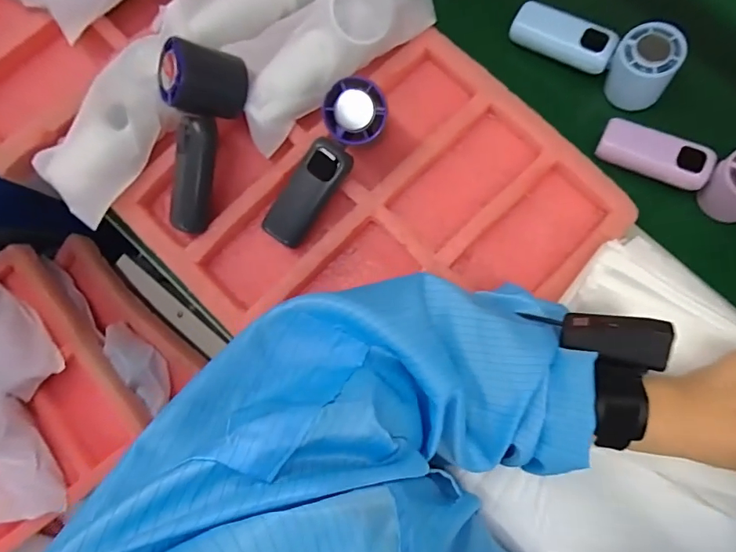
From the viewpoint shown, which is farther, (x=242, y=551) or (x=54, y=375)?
(x=54, y=375)

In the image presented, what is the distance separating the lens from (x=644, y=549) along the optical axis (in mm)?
342

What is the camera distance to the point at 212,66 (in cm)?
36.6

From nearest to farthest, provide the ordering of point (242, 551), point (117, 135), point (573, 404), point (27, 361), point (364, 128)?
point (242, 551) < point (573, 404) < point (364, 128) < point (117, 135) < point (27, 361)

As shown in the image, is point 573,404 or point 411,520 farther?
point 573,404

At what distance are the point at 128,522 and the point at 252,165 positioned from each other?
333 millimetres

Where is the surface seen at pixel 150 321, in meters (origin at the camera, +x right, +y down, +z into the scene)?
(-0.312, 0.065, 0.678)

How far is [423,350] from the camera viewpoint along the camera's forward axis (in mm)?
273

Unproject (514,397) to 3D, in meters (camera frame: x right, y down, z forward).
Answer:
(0.095, 0.078, 0.287)

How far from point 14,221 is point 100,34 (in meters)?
0.344

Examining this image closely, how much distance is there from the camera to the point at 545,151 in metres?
0.400

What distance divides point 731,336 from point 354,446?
32.3cm

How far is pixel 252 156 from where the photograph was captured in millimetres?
441

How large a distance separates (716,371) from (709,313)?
0.233 ft

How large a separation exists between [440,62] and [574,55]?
0.127 metres

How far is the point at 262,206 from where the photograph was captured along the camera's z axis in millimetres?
427

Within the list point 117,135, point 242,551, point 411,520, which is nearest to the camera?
point 242,551

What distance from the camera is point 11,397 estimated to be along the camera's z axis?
0.595 metres

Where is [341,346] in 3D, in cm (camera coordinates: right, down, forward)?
(-1.6, 4.4, 28.7)

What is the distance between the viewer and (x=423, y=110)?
0.429 metres

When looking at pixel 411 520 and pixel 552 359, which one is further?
pixel 552 359

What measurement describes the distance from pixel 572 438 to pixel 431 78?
1.092ft

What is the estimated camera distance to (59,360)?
60.2 centimetres
